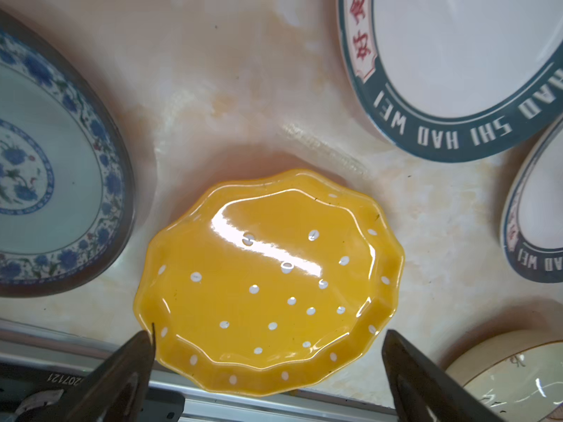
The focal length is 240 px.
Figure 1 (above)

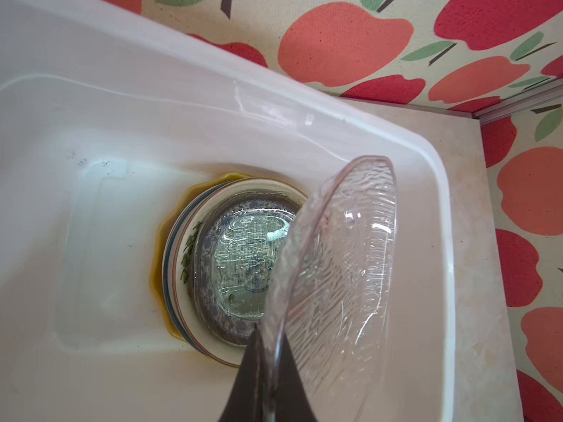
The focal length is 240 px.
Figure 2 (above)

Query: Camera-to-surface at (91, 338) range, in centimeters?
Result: 22.5 cm
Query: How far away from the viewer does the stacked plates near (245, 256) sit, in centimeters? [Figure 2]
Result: 25.4 cm
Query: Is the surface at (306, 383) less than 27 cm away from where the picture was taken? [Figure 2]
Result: Yes
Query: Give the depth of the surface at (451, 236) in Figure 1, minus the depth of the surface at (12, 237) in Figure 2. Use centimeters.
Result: 6.3 cm
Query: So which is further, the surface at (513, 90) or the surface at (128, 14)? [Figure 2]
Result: The surface at (513, 90)
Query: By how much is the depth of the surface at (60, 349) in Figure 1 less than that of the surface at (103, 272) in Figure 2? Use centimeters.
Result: 4.3 cm
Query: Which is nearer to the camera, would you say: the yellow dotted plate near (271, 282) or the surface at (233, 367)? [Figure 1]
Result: The yellow dotted plate near (271, 282)
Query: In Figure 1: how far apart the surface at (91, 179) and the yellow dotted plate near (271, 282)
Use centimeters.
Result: 13.6 cm
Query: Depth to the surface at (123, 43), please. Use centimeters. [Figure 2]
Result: 10.8 cm
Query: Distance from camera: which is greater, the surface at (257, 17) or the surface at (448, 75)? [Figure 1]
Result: The surface at (448, 75)
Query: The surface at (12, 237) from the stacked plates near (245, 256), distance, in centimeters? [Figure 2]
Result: 18.0 cm
